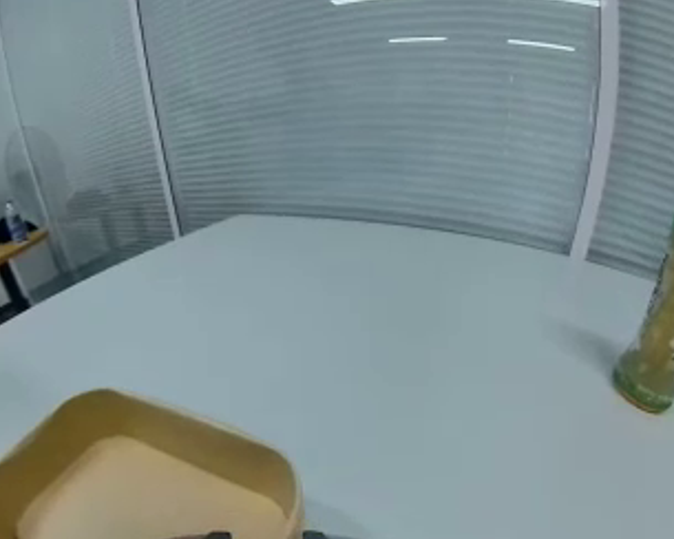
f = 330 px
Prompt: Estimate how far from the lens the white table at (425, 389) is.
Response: 10 inches

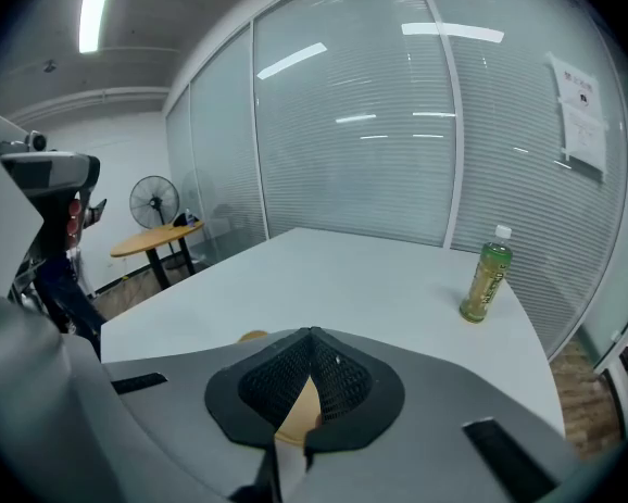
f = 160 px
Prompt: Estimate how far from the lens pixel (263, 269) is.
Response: 20 inches

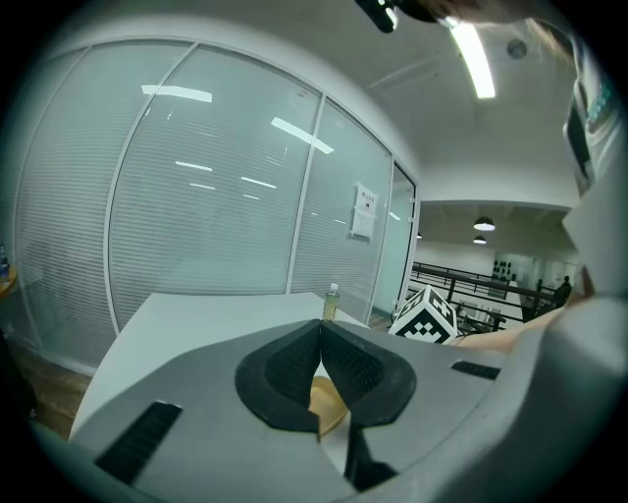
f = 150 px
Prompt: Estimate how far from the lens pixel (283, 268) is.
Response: 36 inches

